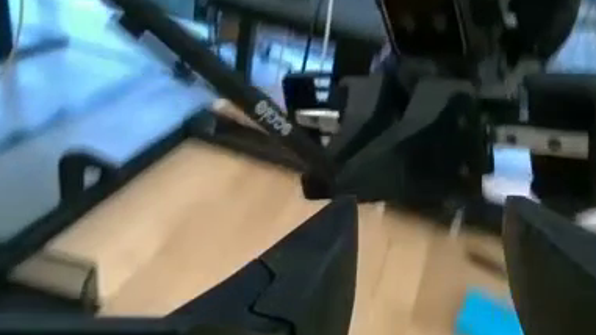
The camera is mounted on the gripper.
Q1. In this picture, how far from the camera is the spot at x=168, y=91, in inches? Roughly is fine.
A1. Around 117 in.

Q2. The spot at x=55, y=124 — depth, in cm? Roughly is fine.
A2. Around 244 cm.

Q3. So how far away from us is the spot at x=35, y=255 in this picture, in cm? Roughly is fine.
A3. Around 55 cm.

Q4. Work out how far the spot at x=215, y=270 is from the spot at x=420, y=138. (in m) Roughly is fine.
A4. Around 0.40 m.

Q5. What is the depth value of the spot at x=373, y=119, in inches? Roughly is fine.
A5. Around 10 in.

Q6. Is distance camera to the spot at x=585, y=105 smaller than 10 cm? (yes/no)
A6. No.

